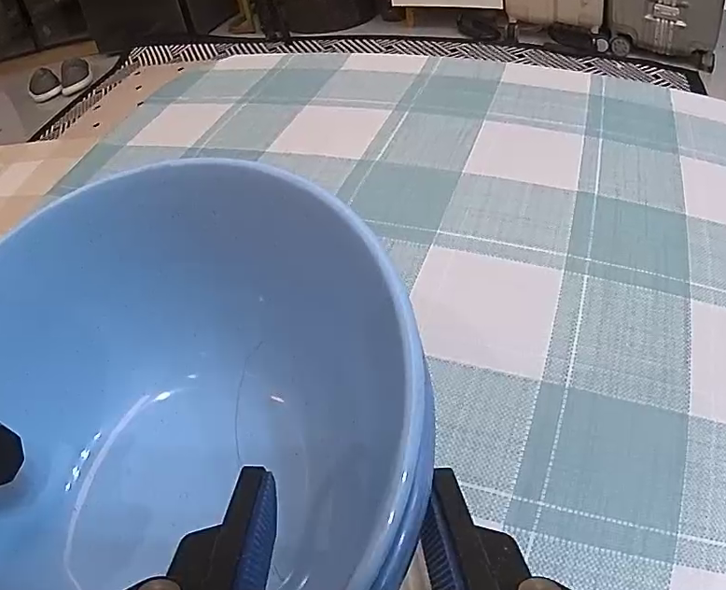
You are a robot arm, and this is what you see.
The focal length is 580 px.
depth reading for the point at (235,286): 178 mm
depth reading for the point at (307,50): 1748 mm
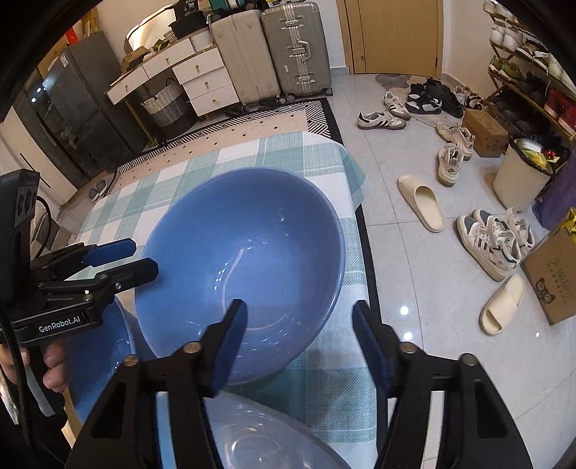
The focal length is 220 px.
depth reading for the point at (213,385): 61 mm
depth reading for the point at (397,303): 602 mm
